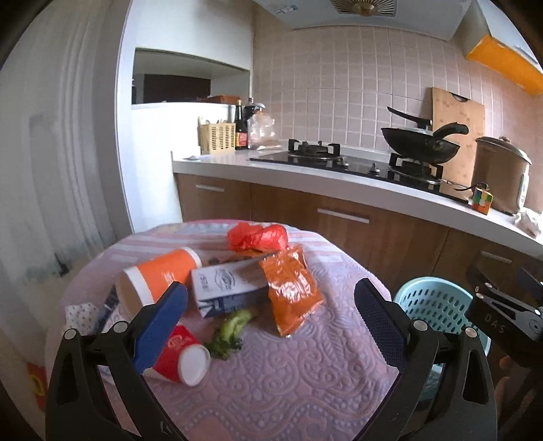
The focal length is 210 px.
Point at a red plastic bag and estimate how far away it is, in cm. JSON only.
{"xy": [246, 236], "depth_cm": 34.4}
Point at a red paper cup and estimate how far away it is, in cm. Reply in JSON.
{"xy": [183, 360], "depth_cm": 15.5}
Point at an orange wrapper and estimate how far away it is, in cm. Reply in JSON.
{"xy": [295, 296], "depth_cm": 24.6}
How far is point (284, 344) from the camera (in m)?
0.227
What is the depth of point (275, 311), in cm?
23.2
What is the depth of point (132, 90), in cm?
50.8
